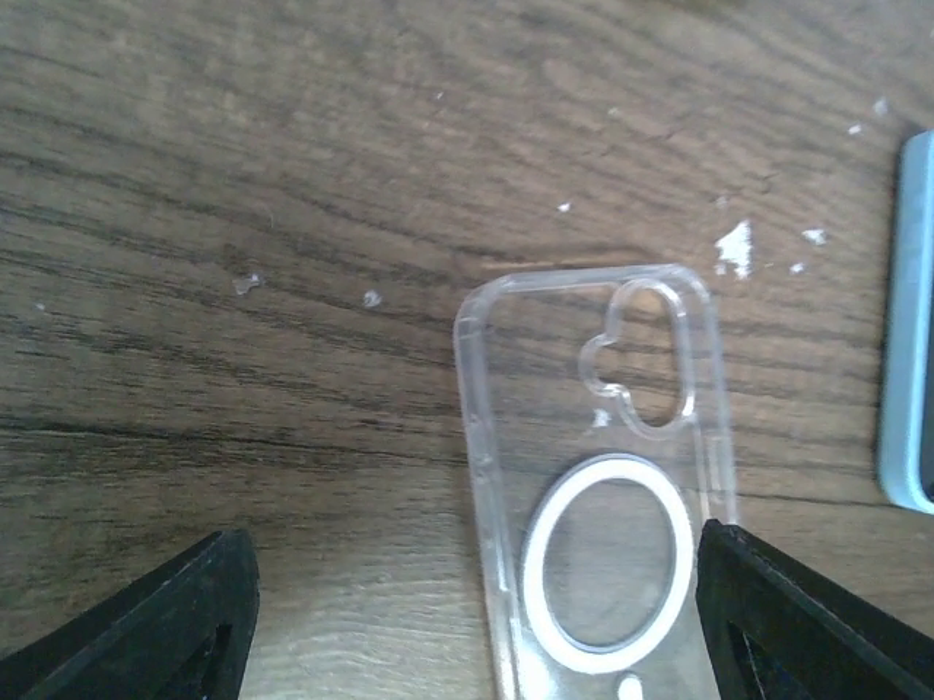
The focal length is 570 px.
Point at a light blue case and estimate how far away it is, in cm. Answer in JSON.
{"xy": [907, 445], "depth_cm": 19.9}
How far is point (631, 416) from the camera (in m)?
0.158
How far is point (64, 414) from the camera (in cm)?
10.0
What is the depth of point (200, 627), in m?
0.076
